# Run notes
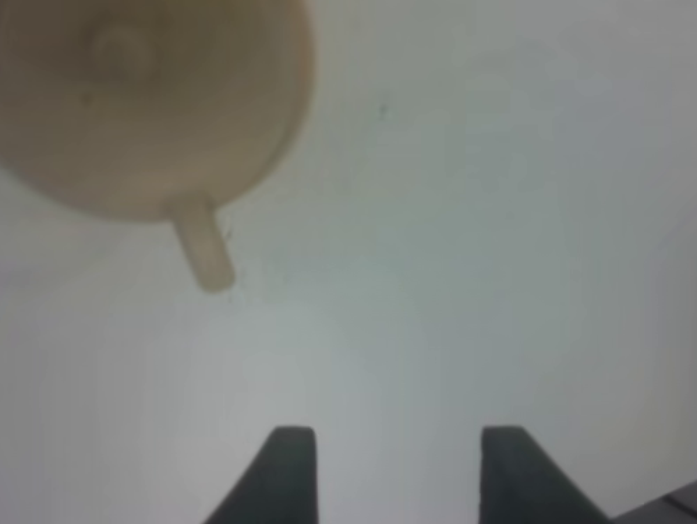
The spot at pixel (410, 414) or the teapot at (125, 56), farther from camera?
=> spot at pixel (410, 414)
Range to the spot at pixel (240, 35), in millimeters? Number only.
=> 278
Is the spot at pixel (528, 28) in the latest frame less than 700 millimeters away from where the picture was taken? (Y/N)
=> Y.
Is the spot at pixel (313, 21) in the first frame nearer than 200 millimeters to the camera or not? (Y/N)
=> N.
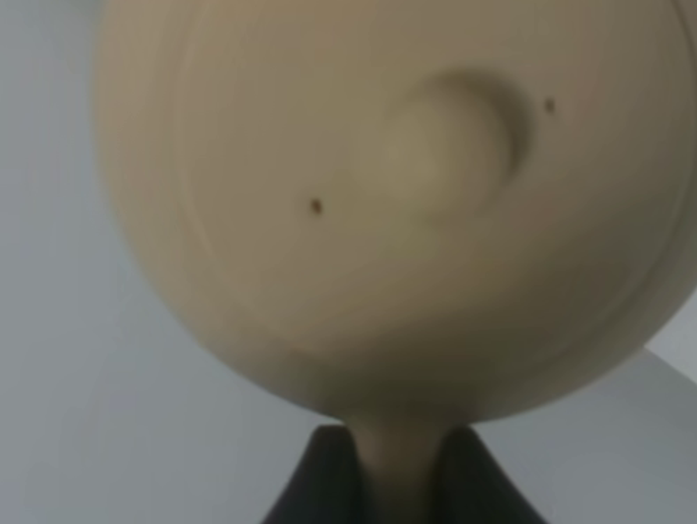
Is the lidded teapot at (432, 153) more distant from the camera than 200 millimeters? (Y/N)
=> N.
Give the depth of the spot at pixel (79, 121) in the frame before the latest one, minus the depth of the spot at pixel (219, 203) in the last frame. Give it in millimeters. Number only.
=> 175
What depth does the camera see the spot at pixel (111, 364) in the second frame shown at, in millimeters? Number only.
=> 377
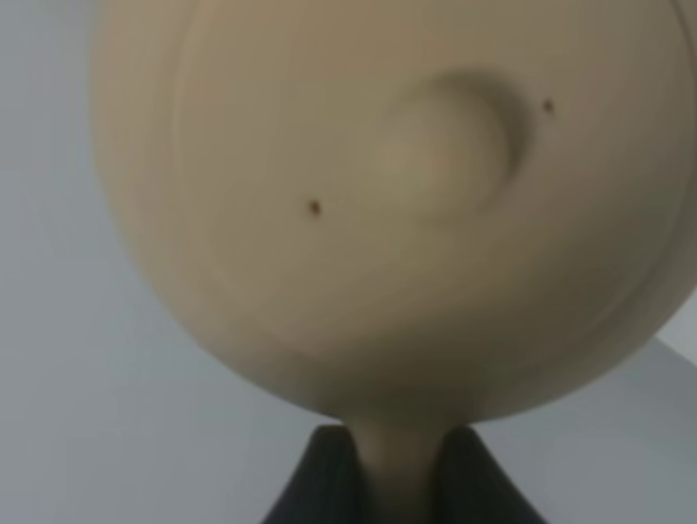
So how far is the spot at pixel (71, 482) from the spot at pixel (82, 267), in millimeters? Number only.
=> 93
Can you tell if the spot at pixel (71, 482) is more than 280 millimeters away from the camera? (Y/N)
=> Y.
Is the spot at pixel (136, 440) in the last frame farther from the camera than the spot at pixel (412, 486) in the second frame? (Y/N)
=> Y.
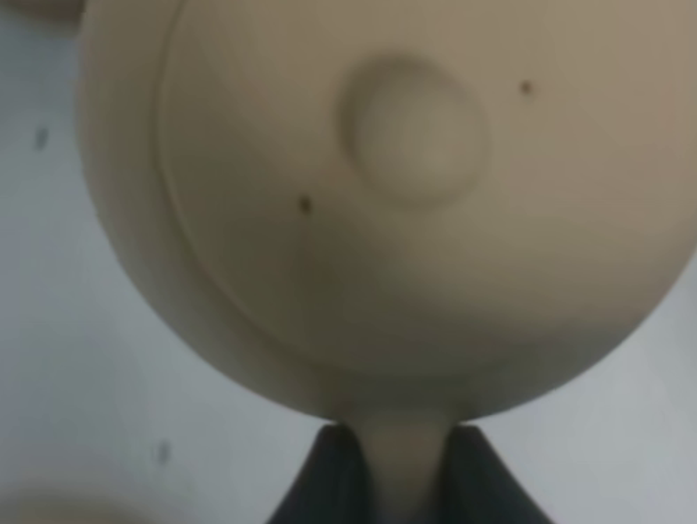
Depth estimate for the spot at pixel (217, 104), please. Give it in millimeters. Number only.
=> 95
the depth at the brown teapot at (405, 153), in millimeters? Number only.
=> 91
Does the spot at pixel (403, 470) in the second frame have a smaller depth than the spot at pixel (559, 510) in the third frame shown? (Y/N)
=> Y.
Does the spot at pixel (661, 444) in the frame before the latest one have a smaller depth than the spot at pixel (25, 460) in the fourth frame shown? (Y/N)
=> N.
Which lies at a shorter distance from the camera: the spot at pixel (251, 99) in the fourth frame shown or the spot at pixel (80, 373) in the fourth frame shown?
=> spot at pixel (251, 99) in the fourth frame shown
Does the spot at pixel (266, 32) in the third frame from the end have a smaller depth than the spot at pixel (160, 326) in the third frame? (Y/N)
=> Y.
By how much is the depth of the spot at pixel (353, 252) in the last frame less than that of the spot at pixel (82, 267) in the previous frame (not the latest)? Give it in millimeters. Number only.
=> 286
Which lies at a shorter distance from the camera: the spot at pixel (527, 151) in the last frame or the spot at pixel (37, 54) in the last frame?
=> spot at pixel (527, 151) in the last frame
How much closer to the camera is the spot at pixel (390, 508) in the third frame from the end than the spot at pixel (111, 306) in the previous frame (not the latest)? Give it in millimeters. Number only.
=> 281
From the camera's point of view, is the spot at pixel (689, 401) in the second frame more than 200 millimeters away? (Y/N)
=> Y.
